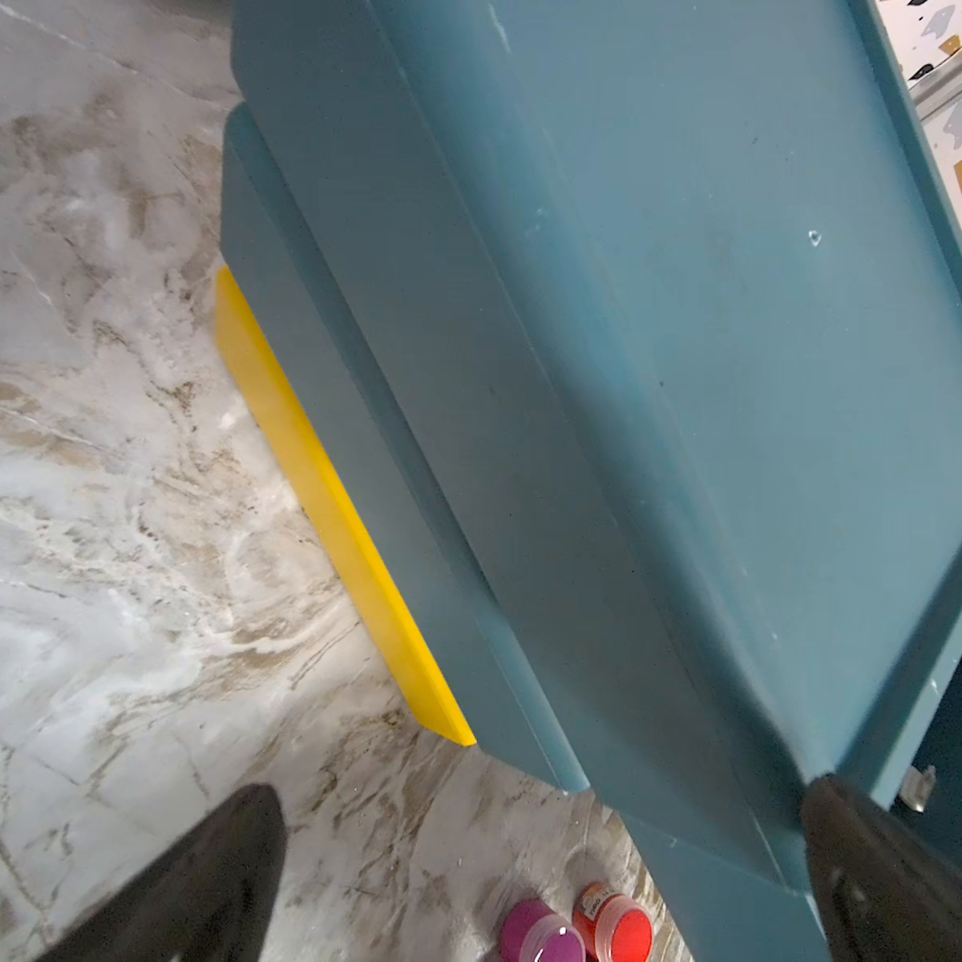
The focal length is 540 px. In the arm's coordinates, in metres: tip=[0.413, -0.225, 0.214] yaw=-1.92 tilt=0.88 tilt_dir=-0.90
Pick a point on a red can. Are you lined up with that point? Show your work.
Red can: at (611, 923)
Where the gripper would land if lowered straight down: (322, 706)
Offset right in the picture ~ 0.150 m
Offset up in the picture ~ -0.109 m
Picture right, in the arm's axes = (cos(yaw), sin(yaw)) = (cos(-1.92), sin(-1.92)) = (-0.342, -0.940)
Picture up, in the arm's axes = (-sin(yaw), cos(yaw)) = (0.940, -0.342)
Move = offset right * picture right + offset up * picture up = 0.150 * (-0.342, -0.940) + (-0.109) * (0.940, -0.342) = (-0.154, -0.104) m
New position = tip + move = (0.413, -0.225) + (-0.154, -0.104) = (0.259, -0.329) m
Distance to move = sqrt((-0.154)**2 + (-0.104)**2) = 0.186 m
Lined up (within 0.02 m)? 0.186 >= 0.02, so no
